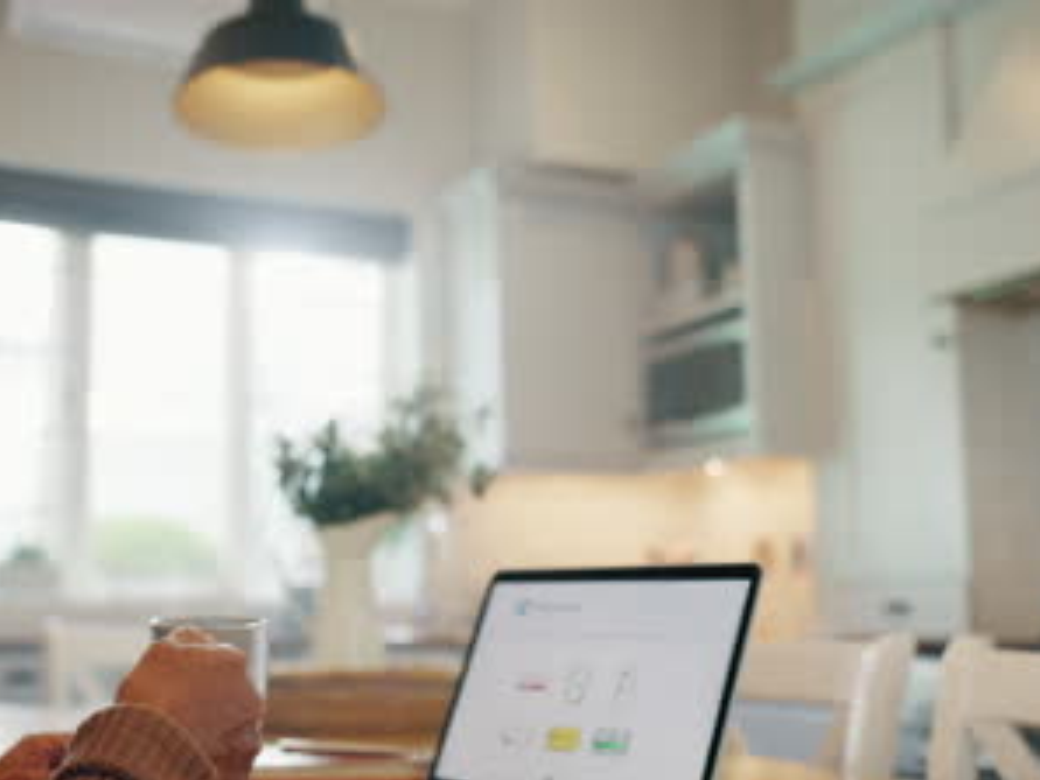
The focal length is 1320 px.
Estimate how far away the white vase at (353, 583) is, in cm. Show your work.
Edge pixels: (357, 519), (350, 668)
Actual size ≈ 23.7 cm
Size in pixels = √((357 - 350)² + (668 - 519)²) = 149 px
Depth = focal length · actual size / size in pixels = 1320 · 23.7 / 149 = 210.0 cm
